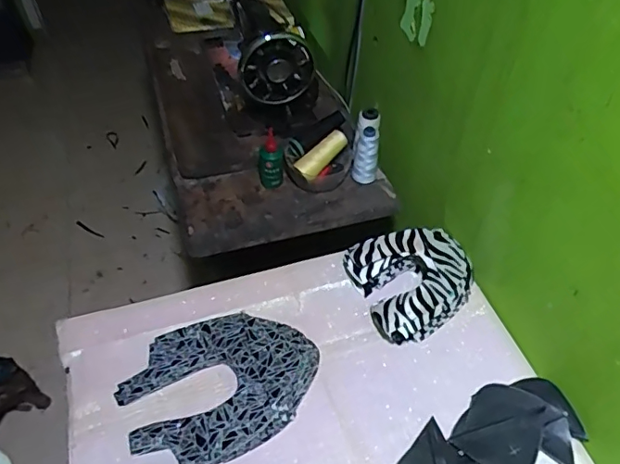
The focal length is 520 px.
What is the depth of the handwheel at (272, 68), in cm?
94.0
